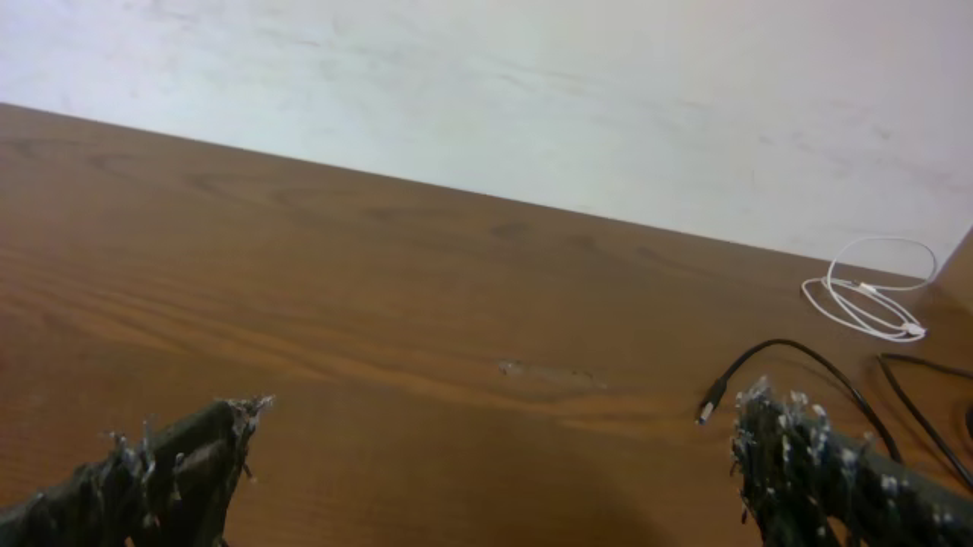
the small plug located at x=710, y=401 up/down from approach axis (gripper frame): Down: 16.6 cm
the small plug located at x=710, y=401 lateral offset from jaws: Right: 16.6 cm
